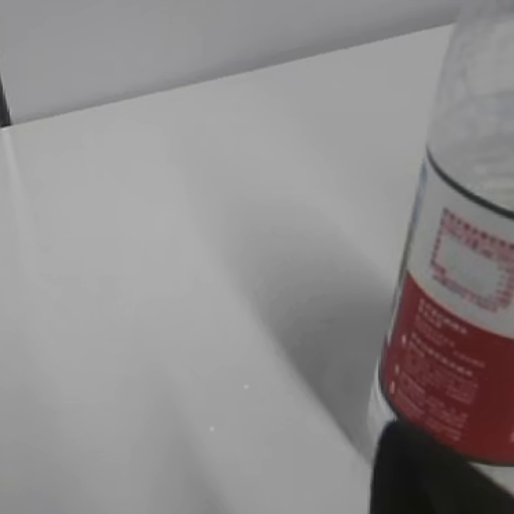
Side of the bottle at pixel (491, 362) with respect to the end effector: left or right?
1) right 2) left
1) right
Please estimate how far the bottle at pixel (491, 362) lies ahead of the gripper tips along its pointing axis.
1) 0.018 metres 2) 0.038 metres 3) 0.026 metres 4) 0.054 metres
4) 0.054 metres
